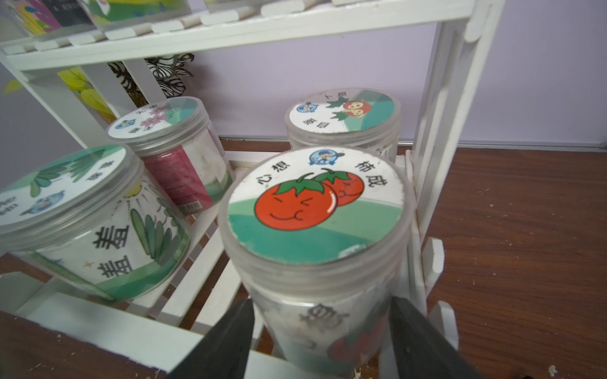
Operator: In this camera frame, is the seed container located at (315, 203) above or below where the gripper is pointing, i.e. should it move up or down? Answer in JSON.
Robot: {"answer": "up"}
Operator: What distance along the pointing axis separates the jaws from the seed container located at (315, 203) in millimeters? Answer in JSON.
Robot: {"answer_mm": 18}
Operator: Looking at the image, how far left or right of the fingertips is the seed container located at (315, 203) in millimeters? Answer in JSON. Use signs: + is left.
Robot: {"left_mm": 4}
